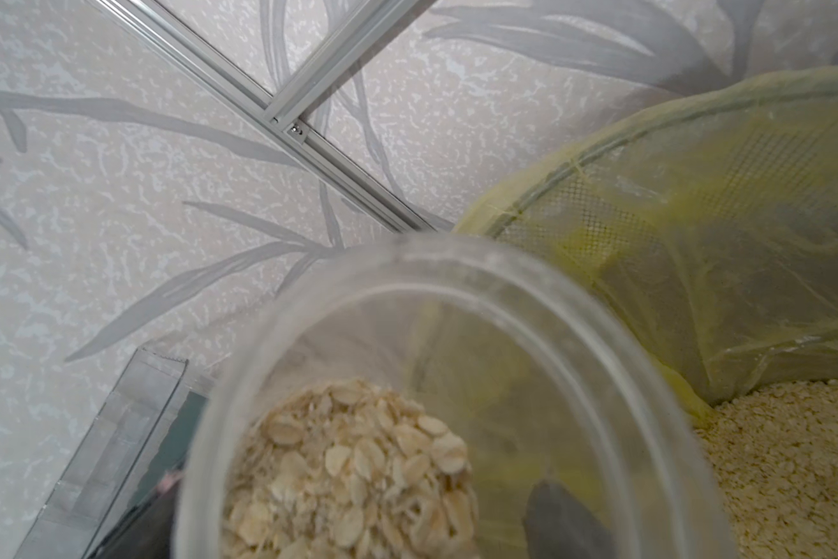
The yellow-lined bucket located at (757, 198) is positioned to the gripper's right.
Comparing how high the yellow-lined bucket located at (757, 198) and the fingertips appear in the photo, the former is higher.
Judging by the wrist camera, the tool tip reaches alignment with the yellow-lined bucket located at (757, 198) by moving up.
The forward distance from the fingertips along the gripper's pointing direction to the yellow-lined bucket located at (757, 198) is 13.8 cm.
